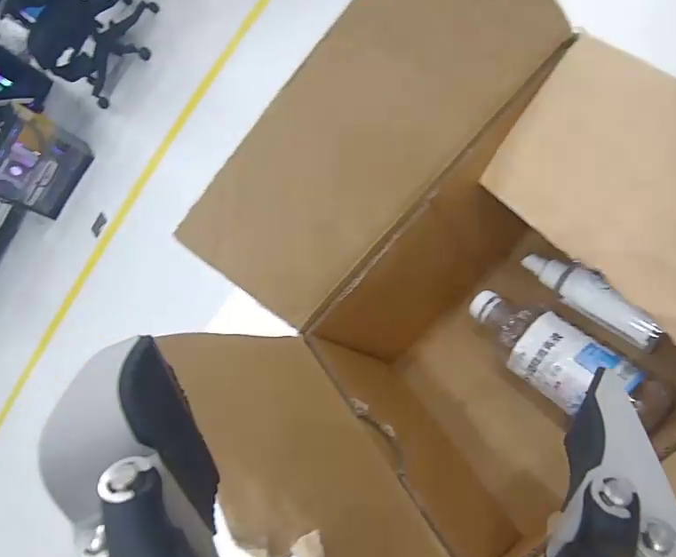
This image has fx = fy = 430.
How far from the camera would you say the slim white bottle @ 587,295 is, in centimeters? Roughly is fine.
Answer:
35 cm
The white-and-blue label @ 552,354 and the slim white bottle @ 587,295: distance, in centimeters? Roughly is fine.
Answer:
6 cm
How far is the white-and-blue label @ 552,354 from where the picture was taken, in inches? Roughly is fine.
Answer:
13 in
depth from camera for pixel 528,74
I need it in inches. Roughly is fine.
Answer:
13 in
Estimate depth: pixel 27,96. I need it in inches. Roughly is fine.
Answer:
137 in
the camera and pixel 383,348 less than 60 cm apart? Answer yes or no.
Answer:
Yes
